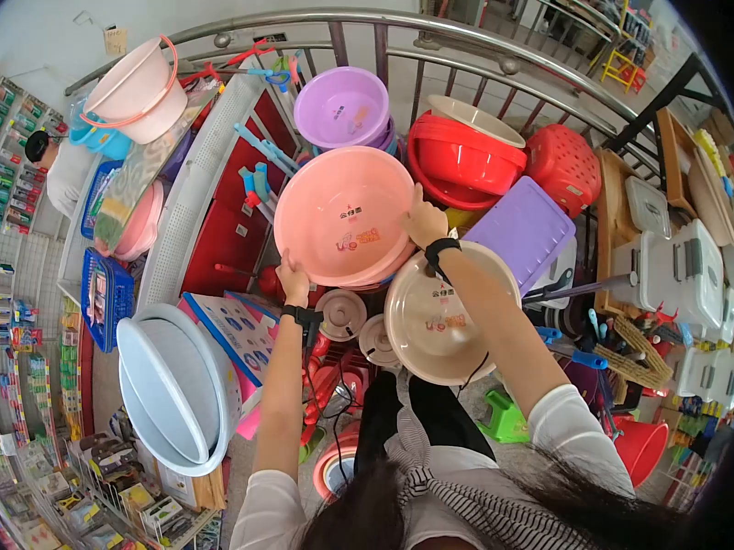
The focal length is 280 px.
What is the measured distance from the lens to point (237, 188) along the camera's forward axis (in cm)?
96.1

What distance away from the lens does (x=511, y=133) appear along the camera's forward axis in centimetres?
75.5

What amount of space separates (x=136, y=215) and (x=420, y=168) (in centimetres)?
92.1

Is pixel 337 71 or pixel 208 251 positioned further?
pixel 208 251

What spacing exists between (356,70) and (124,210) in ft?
2.87

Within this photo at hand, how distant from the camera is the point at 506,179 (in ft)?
2.47

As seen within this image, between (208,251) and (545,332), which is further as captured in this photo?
(208,251)

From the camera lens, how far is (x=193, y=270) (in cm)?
85.3

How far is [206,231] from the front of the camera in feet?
2.85

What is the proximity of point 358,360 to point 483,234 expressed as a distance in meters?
0.83

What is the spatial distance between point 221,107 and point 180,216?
0.40m

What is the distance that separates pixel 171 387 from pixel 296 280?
0.32m

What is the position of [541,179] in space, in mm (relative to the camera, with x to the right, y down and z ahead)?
(627, -331, 815)

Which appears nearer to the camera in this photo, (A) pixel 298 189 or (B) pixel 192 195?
(A) pixel 298 189

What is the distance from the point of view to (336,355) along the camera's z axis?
1.31m

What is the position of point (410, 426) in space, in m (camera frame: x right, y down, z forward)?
(0.080, 0.258, 0.428)

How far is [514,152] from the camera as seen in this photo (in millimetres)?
693

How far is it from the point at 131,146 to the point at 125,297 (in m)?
0.60

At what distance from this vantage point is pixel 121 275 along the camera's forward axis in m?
0.54

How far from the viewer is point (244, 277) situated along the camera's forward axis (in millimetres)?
1215

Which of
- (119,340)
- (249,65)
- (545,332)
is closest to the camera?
(119,340)

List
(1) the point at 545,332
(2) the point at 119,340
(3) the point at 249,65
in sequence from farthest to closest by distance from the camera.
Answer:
(3) the point at 249,65, (1) the point at 545,332, (2) the point at 119,340

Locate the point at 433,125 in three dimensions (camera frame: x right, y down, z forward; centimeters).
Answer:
(21.6, -45.8, 76.6)
